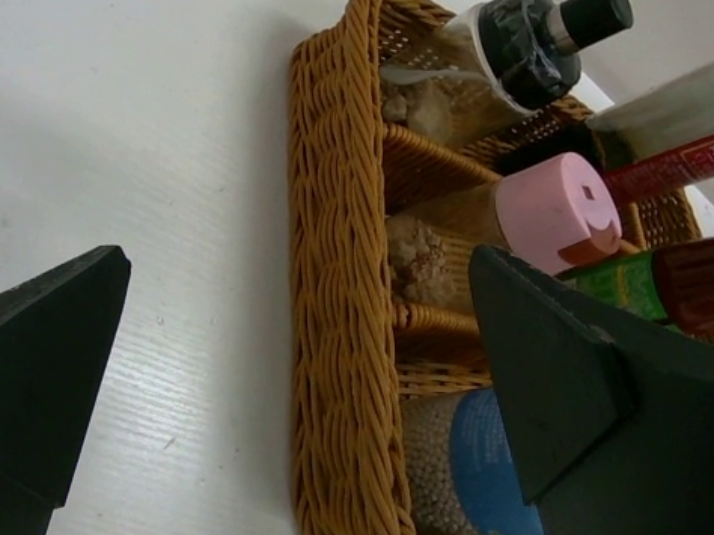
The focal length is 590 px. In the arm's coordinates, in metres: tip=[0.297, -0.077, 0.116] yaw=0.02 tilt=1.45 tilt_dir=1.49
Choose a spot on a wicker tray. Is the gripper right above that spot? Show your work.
Wicker tray: pixel (371, 351)
Going straight down, the gripper lands at: (123, 346)
Gap right in the image: about 0.069 m
Gap up in the image: about -0.003 m
Image right, in the arm's axes = (cos(yaw), sin(yaw)) = (cos(0.02), sin(0.02)) = (1.000, 0.020)
Image up, in the arm's axes = (-sin(yaw), cos(yaw)) = (-0.020, 1.000)
Move = gap right * image right + gap up * image up = 0.069 * (1.000, 0.020) + (-0.003) * (-0.020, 1.000) = (0.069, -0.002) m
Target = tip + move = (0.297, -0.077) + (0.069, -0.002) = (0.366, -0.079) m
Length of the move = sqrt(0.069^2 + (-0.002)^2) = 0.069 m
Lined up (within 0.02 m)? 0.069 >= 0.02, so no
